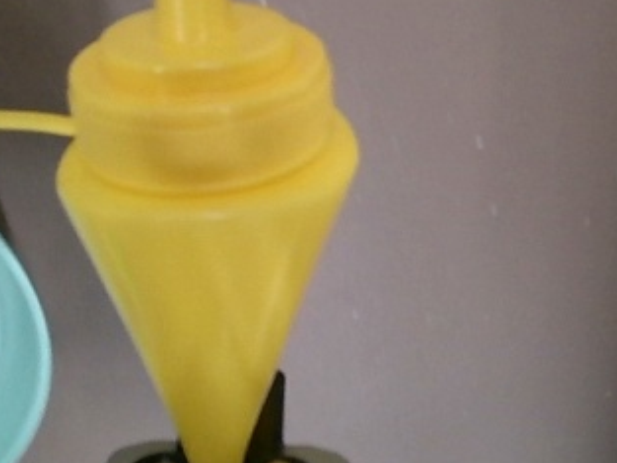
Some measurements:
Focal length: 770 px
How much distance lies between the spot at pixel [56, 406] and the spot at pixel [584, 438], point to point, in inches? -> 11.6 inches
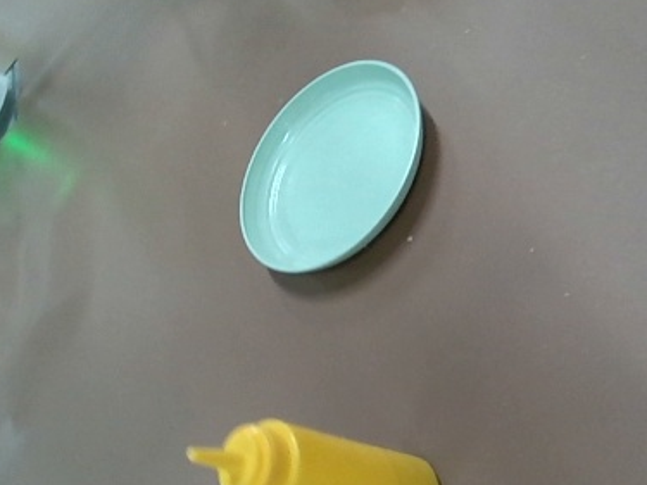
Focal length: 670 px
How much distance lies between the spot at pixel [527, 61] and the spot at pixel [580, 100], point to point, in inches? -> 2.6 inches
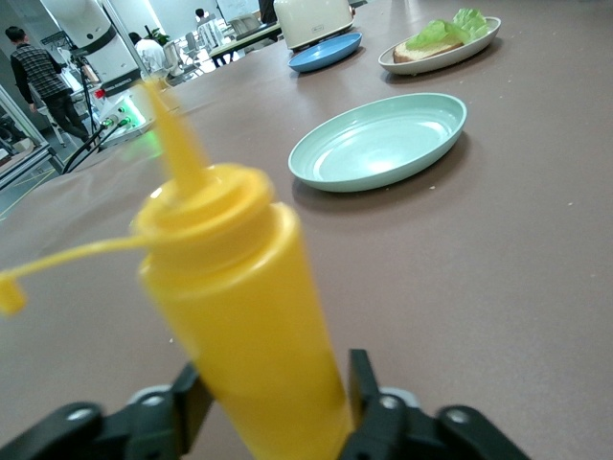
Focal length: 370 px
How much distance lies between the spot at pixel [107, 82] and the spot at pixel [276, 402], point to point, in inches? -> 46.1 inches
